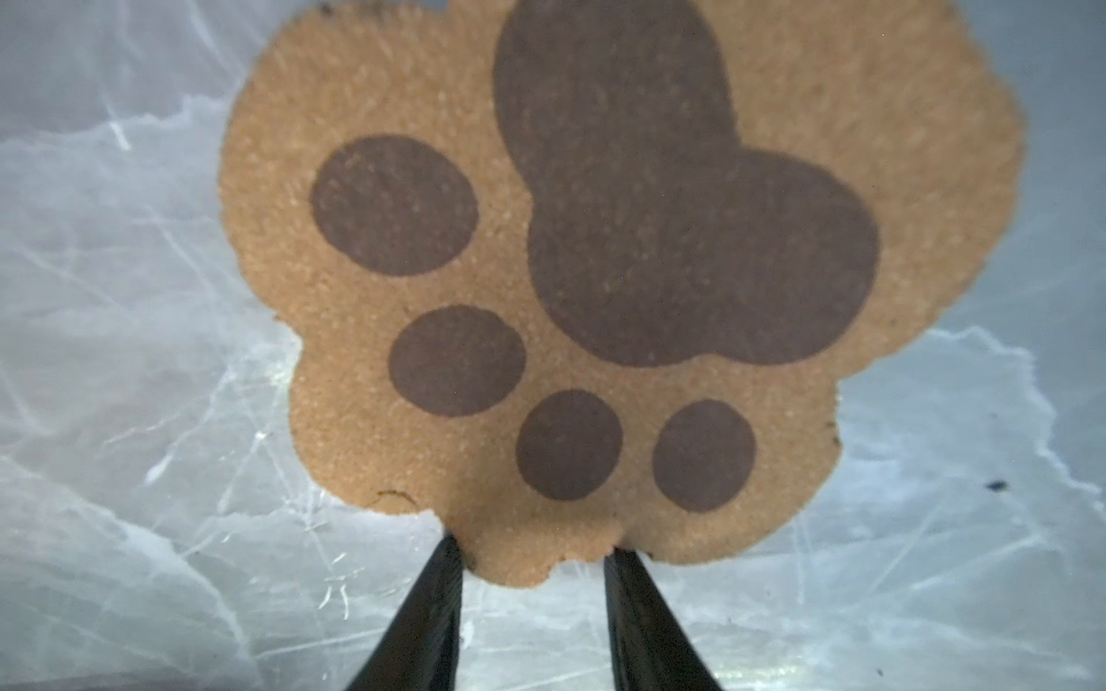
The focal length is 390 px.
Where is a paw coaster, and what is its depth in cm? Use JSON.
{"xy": [585, 224], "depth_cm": 6.2}
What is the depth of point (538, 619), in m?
0.10
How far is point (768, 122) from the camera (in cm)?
5.6
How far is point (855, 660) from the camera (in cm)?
10.9
